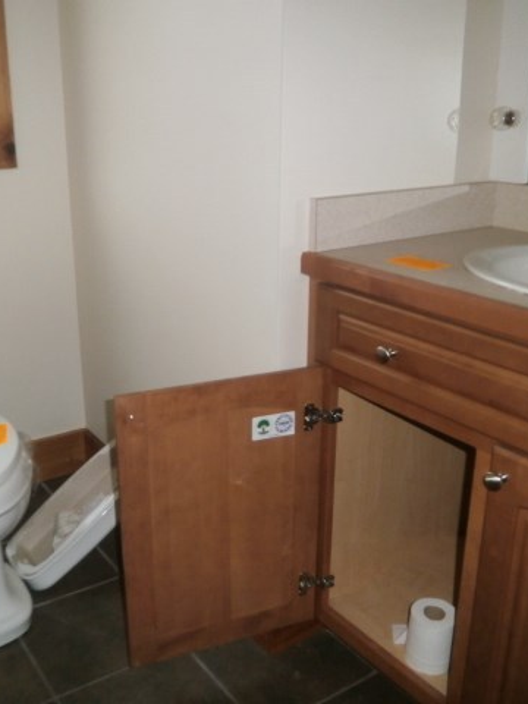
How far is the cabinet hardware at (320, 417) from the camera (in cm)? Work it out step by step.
Endpoints: (302, 416), (343, 416)
Physical size ≈ 8.0 cm
Size in the image = 343 − 302 = 41 px
Focal length ≈ 700 px
Depth = focal length × physical size / size in the image = 700 × 8.0 / 41 = 136.6 cm
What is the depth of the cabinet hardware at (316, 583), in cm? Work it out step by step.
Endpoints: (297, 584), (334, 584)
Physical size ≈ 8.0 cm
Size in the image = 334 − 297 = 37 px
Depth = focal length × physical size / size in the image = 700 × 8.0 / 37 = 151.4 cm
